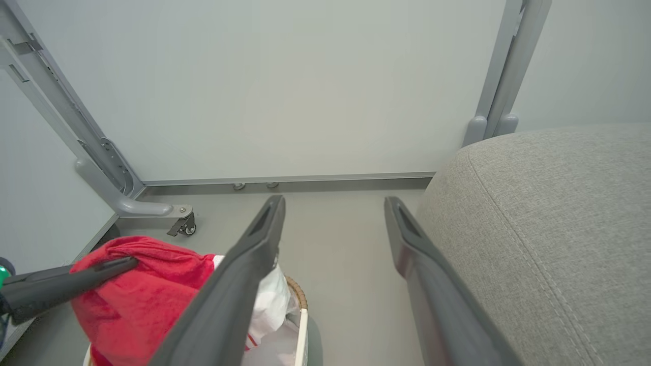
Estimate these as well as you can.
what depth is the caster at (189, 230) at Approx. 664 mm.
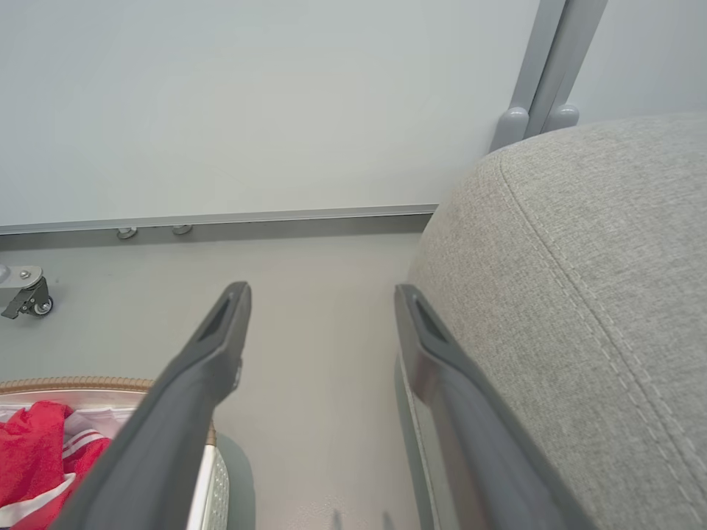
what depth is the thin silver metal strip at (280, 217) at Approx. 603 mm.
